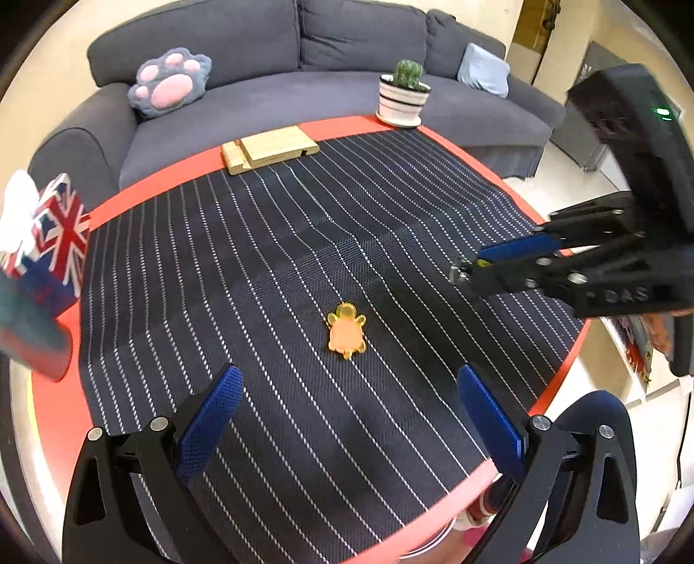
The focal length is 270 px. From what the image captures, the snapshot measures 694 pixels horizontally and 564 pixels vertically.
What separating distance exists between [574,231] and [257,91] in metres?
0.842

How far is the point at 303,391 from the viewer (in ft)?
0.579

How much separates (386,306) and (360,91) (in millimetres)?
738

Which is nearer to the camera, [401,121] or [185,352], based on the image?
[185,352]

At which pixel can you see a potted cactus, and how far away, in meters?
(403, 98), 0.360 meters

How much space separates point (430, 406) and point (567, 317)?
0.212 metres

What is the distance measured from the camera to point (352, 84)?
0.675m

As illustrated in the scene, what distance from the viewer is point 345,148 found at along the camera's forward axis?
0.352 meters

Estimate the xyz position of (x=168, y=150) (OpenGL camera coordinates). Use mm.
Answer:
(-376, 297, -396)

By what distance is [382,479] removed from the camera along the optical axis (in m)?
0.148

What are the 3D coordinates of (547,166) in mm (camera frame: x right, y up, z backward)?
(1692, 1094, -1629)

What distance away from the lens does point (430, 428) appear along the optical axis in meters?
0.170

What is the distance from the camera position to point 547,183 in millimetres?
1430

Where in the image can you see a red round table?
(57,416)

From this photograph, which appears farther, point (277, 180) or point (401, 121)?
point (401, 121)

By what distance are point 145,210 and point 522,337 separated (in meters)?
0.455

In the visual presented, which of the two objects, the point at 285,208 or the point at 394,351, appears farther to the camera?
the point at 285,208

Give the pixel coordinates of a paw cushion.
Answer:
(169, 82)

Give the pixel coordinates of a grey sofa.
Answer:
(260, 39)

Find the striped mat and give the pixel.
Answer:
(260, 260)

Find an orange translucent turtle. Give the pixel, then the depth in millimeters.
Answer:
(345,332), 192 millimeters

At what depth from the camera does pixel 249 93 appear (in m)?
0.576

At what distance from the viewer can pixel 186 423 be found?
0.067m
